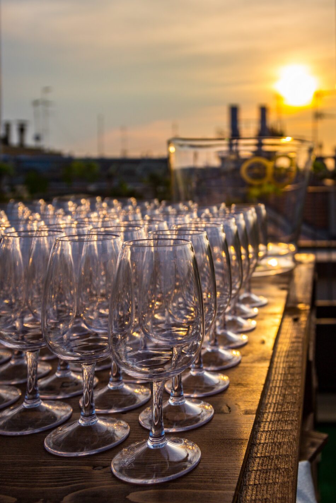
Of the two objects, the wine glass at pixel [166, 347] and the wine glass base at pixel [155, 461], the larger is the wine glass.
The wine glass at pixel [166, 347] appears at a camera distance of 633mm.
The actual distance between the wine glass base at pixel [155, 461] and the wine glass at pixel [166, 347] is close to 83mm.
